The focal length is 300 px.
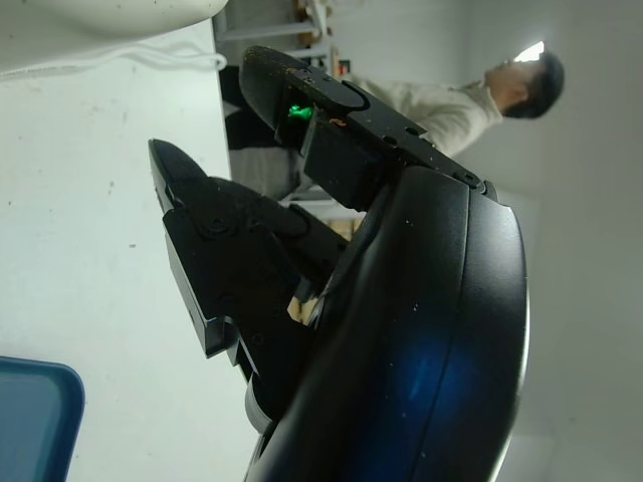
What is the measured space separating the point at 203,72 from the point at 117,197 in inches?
8.99

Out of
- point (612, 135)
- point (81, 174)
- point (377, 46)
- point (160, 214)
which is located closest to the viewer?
point (81, 174)

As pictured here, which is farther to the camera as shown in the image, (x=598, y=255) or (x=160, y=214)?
(x=598, y=255)

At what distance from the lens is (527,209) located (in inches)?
99.43

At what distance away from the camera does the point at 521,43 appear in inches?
96.15

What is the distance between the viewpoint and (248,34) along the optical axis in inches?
95.85

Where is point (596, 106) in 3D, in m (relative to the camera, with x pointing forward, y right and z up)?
(2.146, 2.083, 0.942)

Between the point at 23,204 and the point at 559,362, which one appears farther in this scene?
the point at 559,362

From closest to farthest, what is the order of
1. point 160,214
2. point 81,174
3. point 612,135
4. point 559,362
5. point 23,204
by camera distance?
point 23,204 → point 81,174 → point 160,214 → point 612,135 → point 559,362

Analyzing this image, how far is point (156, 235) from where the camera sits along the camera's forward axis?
31.9cm

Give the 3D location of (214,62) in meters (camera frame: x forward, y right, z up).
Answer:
(0.423, -0.136, 0.243)

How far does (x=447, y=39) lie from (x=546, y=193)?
5.304 ft

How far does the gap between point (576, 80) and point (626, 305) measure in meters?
1.691

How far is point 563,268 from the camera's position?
2.369 m

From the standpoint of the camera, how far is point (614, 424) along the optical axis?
2.149m

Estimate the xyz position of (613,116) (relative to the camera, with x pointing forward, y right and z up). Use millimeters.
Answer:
(2075, 2148, 844)

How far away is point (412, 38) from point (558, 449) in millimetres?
3803

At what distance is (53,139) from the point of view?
219mm

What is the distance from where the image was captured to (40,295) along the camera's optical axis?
209 mm

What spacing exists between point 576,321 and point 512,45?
2.304 meters

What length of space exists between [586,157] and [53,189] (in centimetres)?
306.0

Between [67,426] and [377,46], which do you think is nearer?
[67,426]

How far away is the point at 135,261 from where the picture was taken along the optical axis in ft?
0.959
